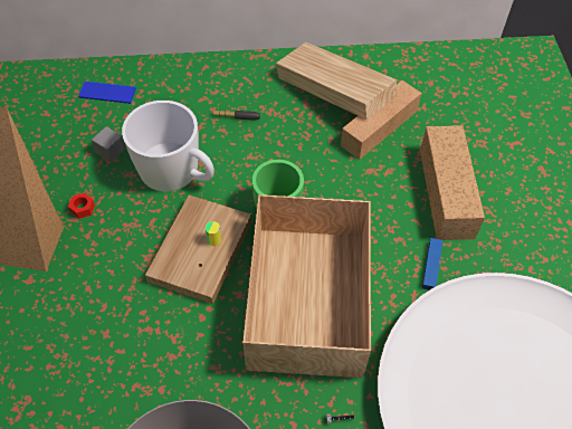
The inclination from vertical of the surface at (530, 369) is 90°.
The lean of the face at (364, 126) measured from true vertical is 90°.
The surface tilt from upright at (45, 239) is 0°.
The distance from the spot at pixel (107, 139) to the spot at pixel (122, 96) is 9.7 cm.
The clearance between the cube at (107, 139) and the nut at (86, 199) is 6.0 cm.
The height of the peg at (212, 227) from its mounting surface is 2.7 cm.
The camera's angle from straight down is 34°.
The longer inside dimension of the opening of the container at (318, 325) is 17.1 cm.
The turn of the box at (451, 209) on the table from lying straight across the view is 88°.
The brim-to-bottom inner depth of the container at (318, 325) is 7.0 cm.
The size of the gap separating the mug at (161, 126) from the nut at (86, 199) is 6.2 cm.
